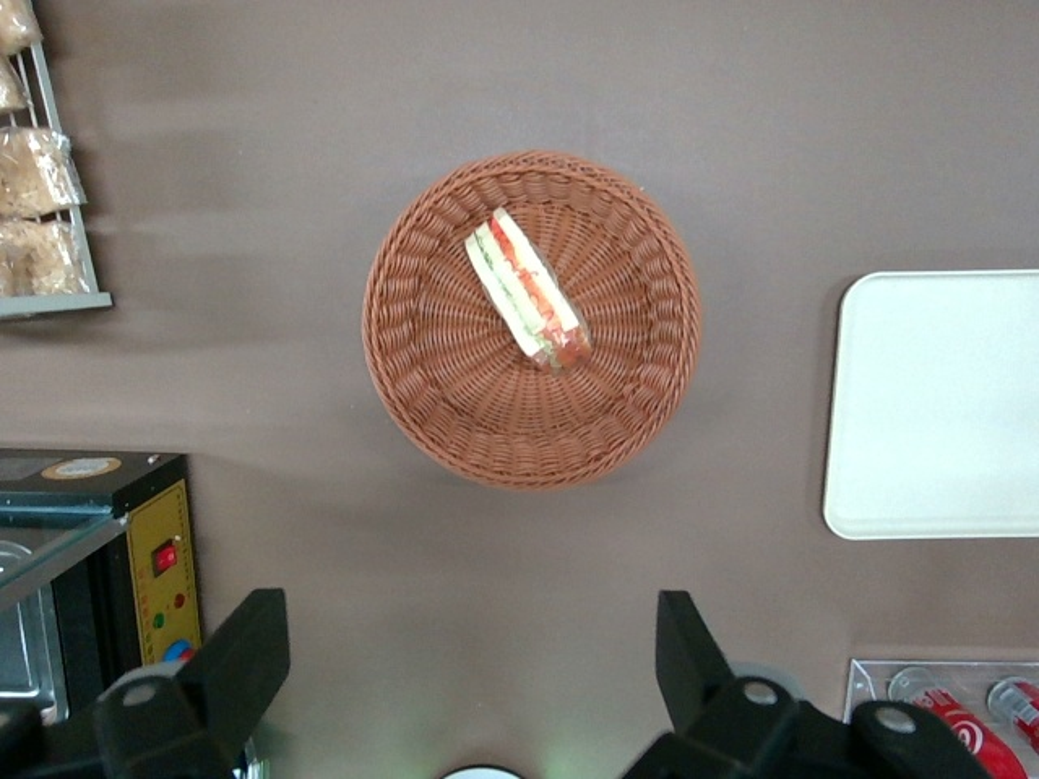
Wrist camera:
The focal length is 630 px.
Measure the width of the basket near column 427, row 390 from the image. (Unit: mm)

291 mm.

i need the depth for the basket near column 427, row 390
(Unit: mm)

592 mm.

